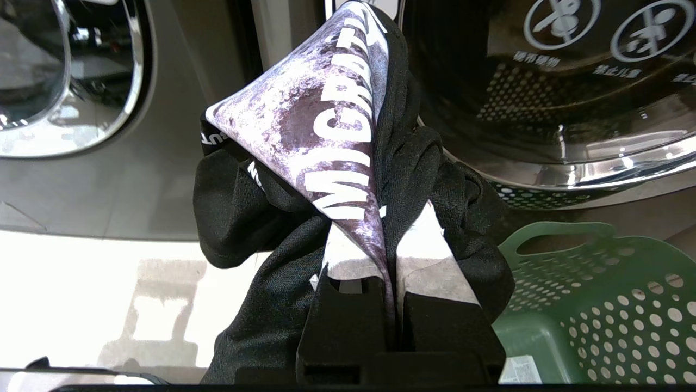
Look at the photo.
(1) please estimate depth for the green laundry basket @ x=586, y=305
Solution: 60.6 centimeters.
(2) please estimate depth for pixel x=559, y=230
Solution: 40.6 centimeters.
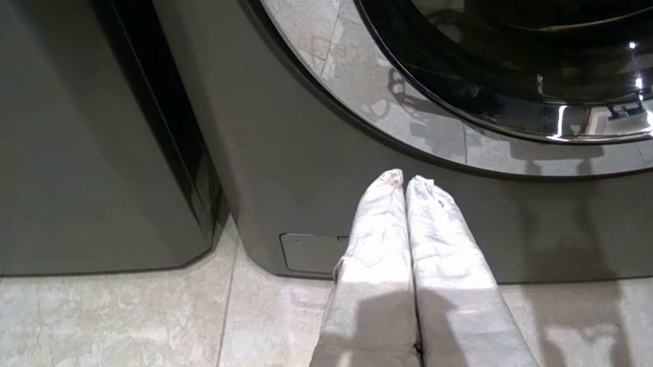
(3) please estimate depth for pixel x=16, y=135
Solution: 52.0 centimeters.
(4) please estimate depth for pixel x=233, y=50
Solution: 41.5 centimeters.
